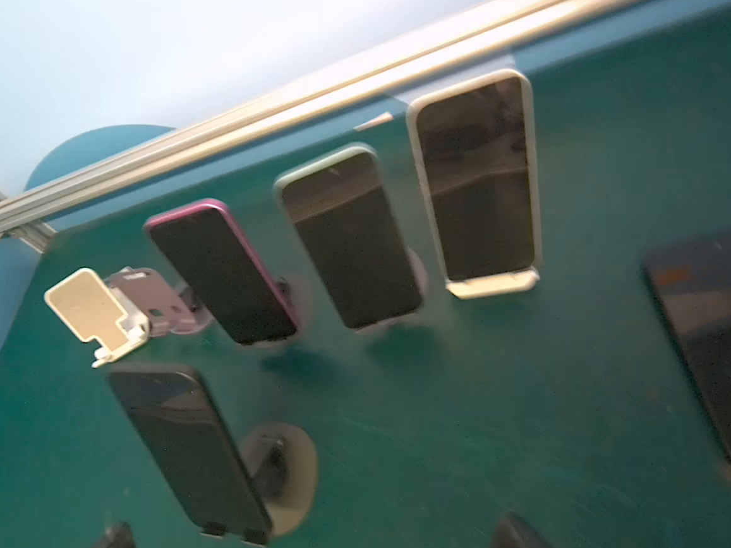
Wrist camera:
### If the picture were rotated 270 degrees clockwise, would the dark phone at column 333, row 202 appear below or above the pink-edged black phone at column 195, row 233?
Above.

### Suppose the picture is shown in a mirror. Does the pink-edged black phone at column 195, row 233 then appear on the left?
No.

